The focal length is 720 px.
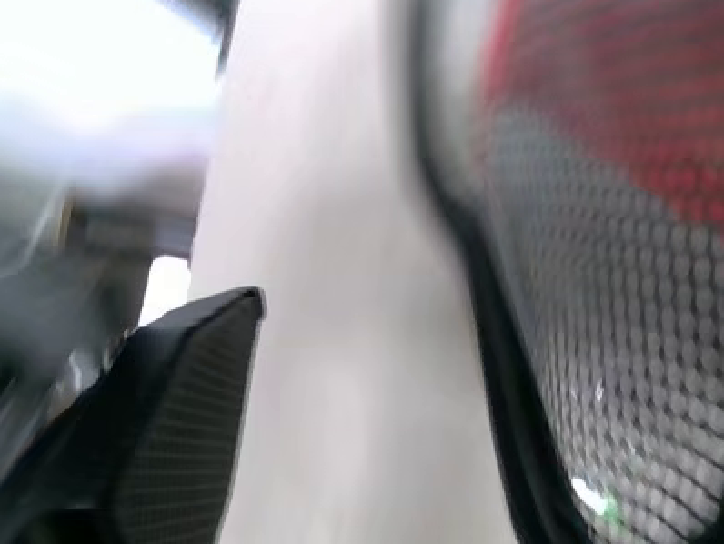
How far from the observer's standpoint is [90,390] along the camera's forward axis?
7.6 cm

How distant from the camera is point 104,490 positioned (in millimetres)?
61

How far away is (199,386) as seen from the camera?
0.080 m

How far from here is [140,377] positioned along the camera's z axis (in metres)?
0.073

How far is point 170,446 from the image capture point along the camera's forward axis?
7.2cm

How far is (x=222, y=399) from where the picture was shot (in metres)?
0.088
